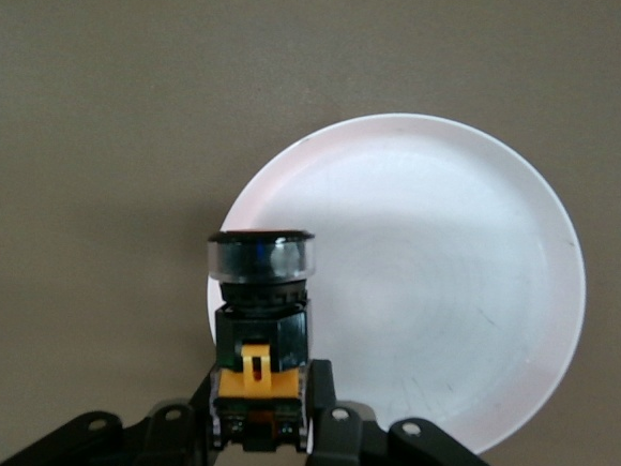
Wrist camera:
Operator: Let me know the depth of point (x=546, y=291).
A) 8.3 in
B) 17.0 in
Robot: A)
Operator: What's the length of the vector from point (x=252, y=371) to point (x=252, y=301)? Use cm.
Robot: 2.0 cm
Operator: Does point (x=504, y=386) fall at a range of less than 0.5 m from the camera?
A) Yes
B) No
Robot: A)
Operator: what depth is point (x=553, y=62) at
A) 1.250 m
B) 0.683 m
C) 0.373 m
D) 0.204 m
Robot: D)
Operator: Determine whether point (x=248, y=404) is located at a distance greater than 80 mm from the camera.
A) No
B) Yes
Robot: B)
